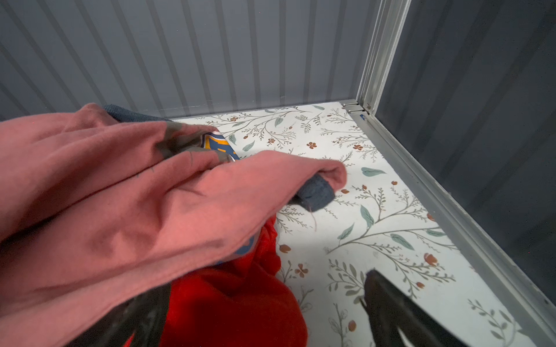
Q: Can you tell if the salmon cloth seen at (x=120, y=195) is more than 2 inches away from the camera?
A: No B: Yes
A: B
Q: Please report the distance between the lens and pixel (x=104, y=123).
A: 9.9 inches B: 5.8 inches C: 2.0 inches D: 3.5 inches
A: B
Q: Camera-to-pixel (x=121, y=300) range?
A: 1.8 inches B: 2.9 inches C: 1.2 inches D: 4.6 inches
A: B
Q: Please tell me whether pixel (x=424, y=11) or pixel (x=402, y=101) is farther from the camera.
A: pixel (x=424, y=11) B: pixel (x=402, y=101)
A: B
Q: What is the Euclidean distance between the salmon cloth seen at (x=120, y=195) and pixel (x=461, y=335)?
A: 2.4 inches B: 21.7 inches C: 10.4 inches D: 5.0 inches
A: C
Q: Roughly how far is pixel (x=104, y=123) from pixel (x=424, y=11) in the actual scene?
A: 35.8 inches B: 71.7 inches C: 8.9 inches D: 17.8 inches
A: D
